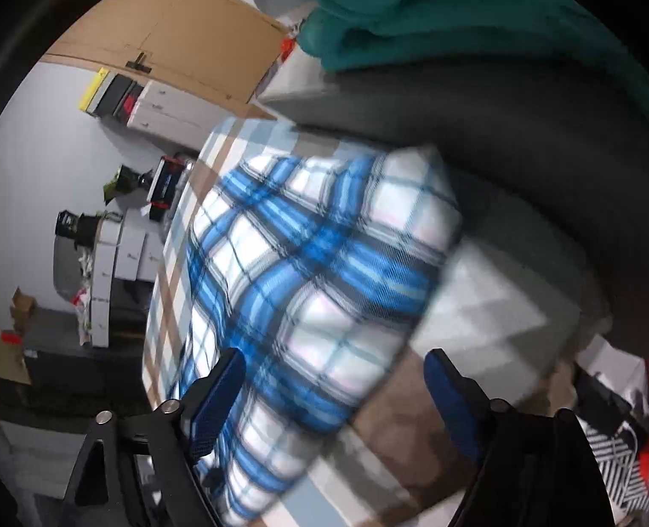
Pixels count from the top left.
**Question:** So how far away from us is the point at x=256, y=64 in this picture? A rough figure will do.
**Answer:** 5 feet

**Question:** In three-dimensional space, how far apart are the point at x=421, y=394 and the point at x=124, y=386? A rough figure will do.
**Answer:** 8 feet

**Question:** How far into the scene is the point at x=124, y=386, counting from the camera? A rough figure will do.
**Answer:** 5 feet

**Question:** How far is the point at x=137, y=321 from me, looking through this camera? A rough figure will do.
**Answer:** 5 feet

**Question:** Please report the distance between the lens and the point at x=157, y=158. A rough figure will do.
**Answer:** 5 feet

